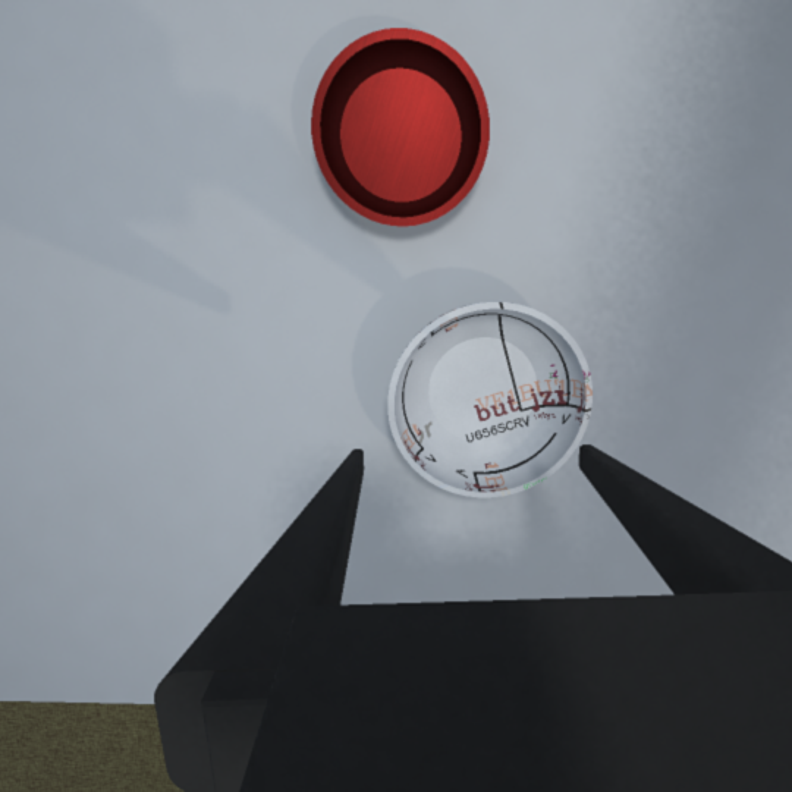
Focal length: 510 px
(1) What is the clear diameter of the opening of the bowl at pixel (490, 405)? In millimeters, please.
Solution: 94 millimeters.
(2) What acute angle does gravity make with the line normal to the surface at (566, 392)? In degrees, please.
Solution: 51°.
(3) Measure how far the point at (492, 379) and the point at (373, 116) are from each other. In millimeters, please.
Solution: 138 millimeters.
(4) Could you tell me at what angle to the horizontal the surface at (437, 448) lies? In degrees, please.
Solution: 42°.
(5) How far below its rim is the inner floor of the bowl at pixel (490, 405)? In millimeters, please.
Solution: 24 millimeters.
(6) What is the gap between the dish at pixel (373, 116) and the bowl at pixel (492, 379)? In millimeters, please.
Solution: 42 millimeters.
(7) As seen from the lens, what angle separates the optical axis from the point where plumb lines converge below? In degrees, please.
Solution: 18°.
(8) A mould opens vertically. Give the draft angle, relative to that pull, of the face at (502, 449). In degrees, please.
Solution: 55°.
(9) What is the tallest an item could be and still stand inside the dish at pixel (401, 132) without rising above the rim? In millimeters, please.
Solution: 12 millimeters.
